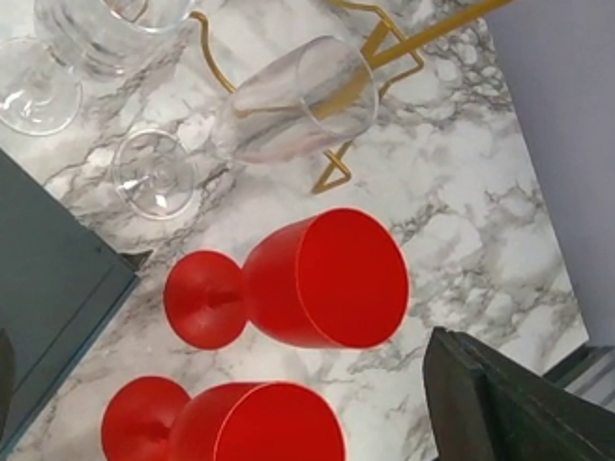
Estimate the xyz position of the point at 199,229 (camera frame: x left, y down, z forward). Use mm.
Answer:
(83, -1, 558)

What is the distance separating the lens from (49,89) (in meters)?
0.500

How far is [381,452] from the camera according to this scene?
0.636 metres

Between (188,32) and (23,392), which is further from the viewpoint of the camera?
(188,32)

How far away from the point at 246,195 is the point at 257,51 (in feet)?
0.409

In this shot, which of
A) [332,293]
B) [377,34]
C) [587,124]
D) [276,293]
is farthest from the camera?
[587,124]

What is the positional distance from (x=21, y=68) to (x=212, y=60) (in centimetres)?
15.3

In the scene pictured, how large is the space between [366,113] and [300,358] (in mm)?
265

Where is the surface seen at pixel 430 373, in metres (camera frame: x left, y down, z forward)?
(-0.026, 0.030, 0.156)

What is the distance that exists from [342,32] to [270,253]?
322 mm

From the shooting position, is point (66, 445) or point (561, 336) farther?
point (561, 336)

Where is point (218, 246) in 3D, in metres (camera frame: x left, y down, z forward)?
(0.070, 0.013, 0.565)

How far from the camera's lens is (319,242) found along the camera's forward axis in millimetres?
445

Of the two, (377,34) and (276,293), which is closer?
(276,293)

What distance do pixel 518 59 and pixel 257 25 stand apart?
13.56 inches

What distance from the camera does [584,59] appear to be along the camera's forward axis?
0.780 meters

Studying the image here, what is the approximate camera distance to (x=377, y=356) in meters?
0.649

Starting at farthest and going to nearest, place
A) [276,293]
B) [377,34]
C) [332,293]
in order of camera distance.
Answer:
[377,34] > [332,293] > [276,293]

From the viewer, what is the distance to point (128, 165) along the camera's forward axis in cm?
52.9

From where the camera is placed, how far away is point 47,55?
1.649 feet

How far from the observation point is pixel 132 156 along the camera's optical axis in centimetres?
53.2

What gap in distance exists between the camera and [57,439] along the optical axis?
1.535ft

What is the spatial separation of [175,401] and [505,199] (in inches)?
16.99
